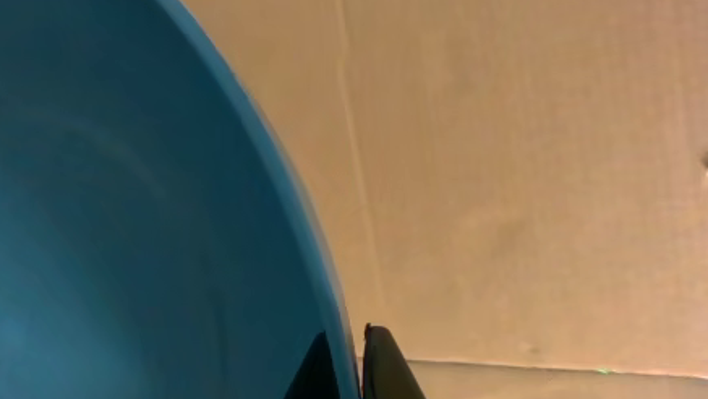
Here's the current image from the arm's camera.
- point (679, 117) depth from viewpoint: 0.26m
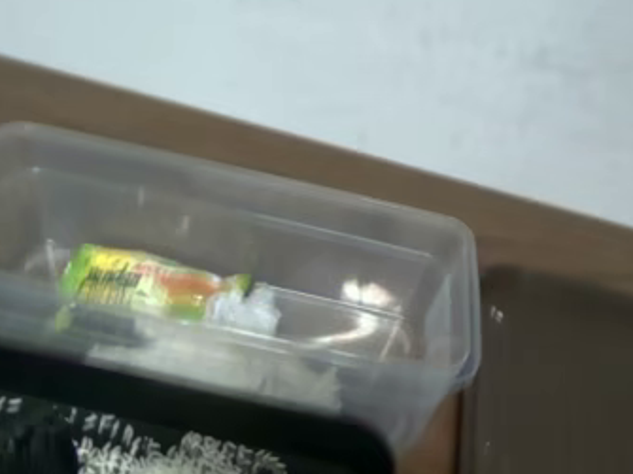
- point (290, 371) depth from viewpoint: 0.34m
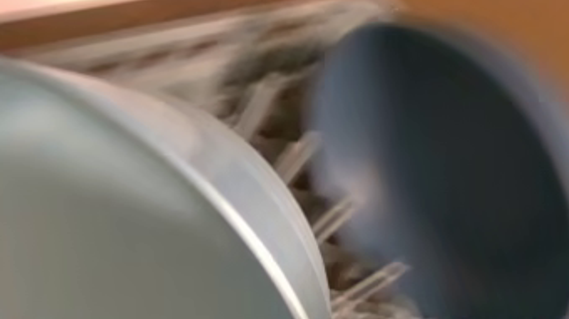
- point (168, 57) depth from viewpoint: 0.40m
